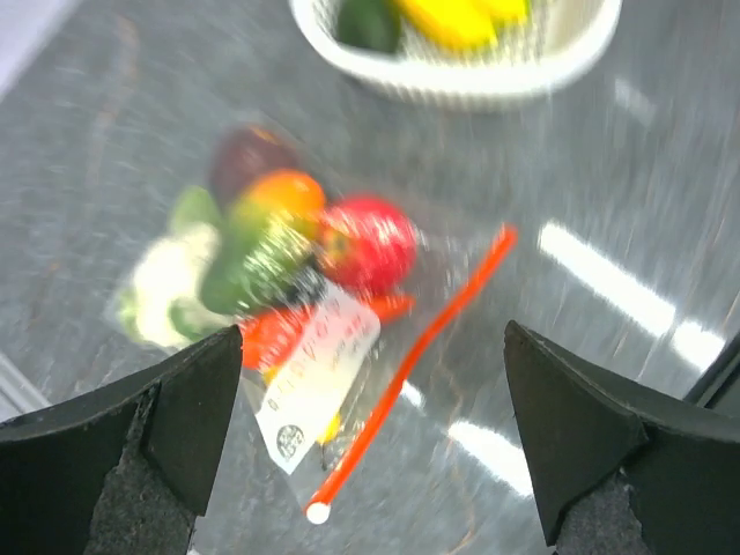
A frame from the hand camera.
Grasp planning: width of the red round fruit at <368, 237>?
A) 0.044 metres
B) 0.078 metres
B
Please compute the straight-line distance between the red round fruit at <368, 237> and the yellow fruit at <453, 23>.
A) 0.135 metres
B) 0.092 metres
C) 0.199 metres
C
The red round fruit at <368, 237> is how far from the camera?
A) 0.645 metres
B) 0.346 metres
B
